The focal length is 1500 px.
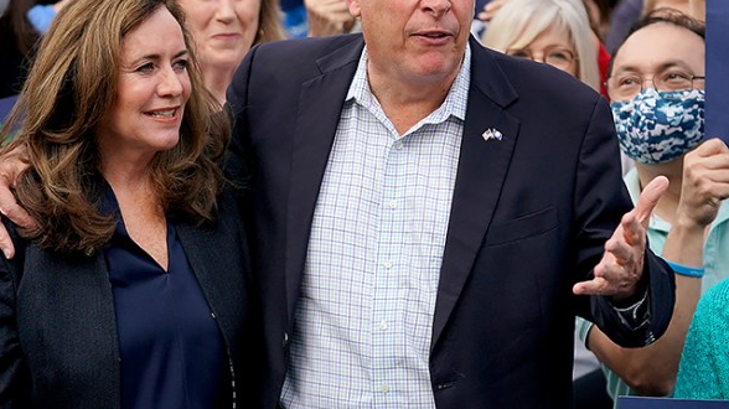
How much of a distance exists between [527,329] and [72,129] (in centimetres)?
134

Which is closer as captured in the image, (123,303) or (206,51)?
(123,303)

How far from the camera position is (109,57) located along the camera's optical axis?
4085 millimetres

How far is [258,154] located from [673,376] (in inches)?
57.4

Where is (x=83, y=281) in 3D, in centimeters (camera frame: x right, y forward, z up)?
(-75, 402, -21)

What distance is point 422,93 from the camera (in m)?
4.14

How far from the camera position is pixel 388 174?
13.5 ft

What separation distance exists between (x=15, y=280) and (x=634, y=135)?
7.11ft

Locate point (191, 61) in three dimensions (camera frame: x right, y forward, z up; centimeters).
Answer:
(-50, 433, 41)

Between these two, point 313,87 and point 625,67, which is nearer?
point 313,87

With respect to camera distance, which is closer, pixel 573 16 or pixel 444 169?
pixel 444 169

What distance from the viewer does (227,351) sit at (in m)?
4.12

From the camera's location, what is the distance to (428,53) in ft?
13.0

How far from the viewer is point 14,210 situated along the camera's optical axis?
4020 mm

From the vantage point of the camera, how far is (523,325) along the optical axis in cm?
398

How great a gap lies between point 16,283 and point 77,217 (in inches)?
9.5

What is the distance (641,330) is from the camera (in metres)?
3.83

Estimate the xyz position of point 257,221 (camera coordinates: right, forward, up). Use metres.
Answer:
(-0.30, 4.28, -0.05)

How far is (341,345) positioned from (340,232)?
305 mm

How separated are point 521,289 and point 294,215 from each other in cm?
65

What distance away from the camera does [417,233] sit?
13.2 feet
